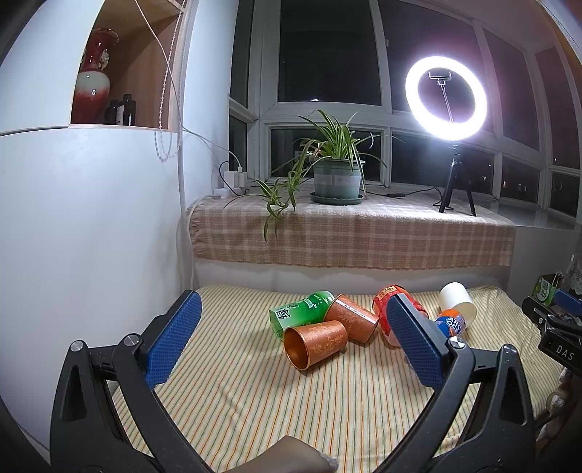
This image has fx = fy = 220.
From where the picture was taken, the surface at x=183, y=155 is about 49.4 centimetres away.
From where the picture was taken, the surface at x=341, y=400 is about 24.0 centimetres away.
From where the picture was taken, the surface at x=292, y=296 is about 51.0 centimetres away.
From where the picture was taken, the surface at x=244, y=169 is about 115.2 centimetres away.
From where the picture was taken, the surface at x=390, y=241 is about 48.1 centimetres away.
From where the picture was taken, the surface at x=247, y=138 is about 111.8 centimetres away.
